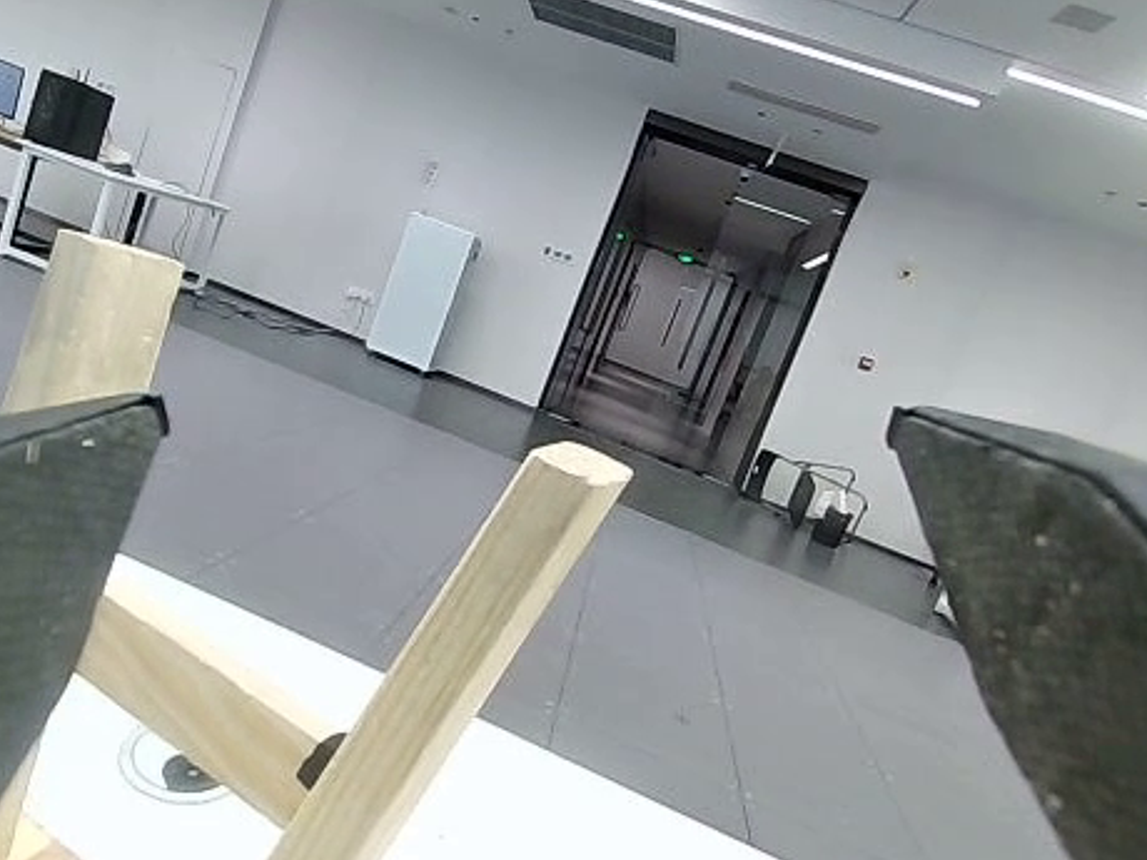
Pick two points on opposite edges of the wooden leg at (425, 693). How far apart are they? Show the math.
Physical size ≈ 2.3 cm
Endpoints: (391, 670), (468, 721)
Apparent size = sqrt((468 - 391)^2 + (721 - 670)^2) = 92 px
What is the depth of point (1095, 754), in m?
0.06
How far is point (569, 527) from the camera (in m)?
0.17
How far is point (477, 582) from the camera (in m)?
0.17
